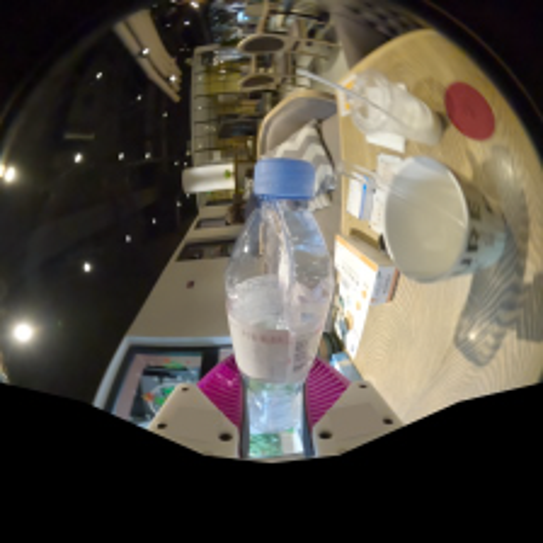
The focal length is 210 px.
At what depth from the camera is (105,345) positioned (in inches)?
62.18

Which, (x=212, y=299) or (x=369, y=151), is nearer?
(x=369, y=151)

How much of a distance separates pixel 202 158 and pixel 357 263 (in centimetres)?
610.7

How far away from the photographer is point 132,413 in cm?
127.4

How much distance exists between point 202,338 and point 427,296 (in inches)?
79.93

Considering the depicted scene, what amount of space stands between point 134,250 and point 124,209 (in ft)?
2.280

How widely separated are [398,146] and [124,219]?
11.493 ft

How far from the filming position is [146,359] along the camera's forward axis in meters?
1.670

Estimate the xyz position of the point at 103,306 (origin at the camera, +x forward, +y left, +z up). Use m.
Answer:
(1.873, 2.024, -0.433)

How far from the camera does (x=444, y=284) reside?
20.5cm

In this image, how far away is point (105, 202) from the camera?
6.850 feet

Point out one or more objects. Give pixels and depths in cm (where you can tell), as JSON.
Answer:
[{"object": "pale beige table", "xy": [432, 340], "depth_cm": 22.2}, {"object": "white round cup", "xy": [427, 214], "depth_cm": 14.0}, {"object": "light blue screw cap", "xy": [289, 178]}]

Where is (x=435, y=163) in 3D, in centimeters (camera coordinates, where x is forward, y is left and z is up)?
(8.9, -10.3, 6.8)

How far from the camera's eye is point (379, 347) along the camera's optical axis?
0.364 metres

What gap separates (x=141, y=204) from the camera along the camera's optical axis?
3135 mm

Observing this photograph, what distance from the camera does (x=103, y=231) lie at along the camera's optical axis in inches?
81.89

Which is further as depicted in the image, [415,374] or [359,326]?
[359,326]

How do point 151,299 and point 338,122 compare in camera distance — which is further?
point 151,299
